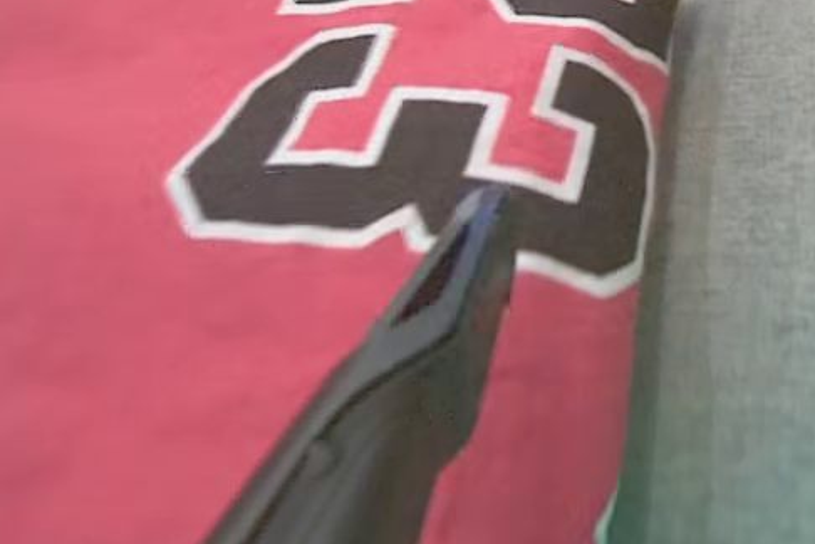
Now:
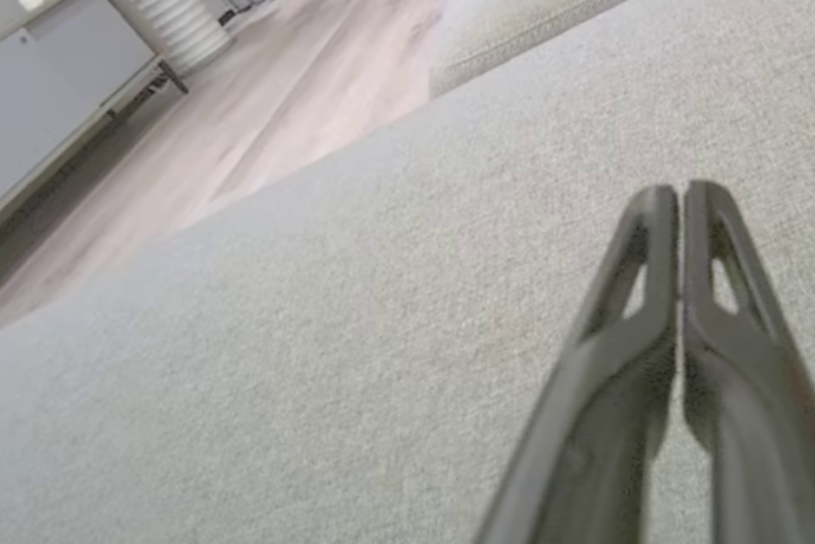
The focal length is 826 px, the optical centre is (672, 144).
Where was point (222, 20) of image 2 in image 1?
out of view
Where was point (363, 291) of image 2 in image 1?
hidden
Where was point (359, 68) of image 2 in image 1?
out of view
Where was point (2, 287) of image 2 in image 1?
out of view
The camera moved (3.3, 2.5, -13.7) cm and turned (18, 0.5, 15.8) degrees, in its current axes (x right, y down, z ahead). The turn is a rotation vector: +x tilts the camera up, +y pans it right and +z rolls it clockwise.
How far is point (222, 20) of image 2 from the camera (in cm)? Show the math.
Match in image 1: out of view, so can't triangulate
Depth by eye ~ 385.8 cm
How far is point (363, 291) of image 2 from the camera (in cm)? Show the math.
Match in image 1: hidden, so can't triangulate
Depth by eye ~ 32.4 cm
